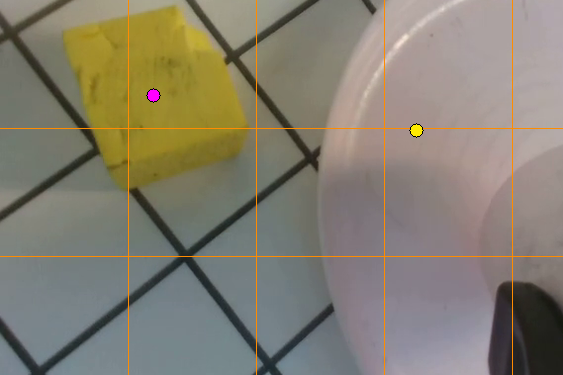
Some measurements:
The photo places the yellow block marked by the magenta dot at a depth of 6.0 inches.
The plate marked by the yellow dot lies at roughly 7.6 inches from the camera.
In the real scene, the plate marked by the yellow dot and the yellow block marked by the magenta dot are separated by 3.3 inches, point to point.
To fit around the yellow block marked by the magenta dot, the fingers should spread 1.4 inches.
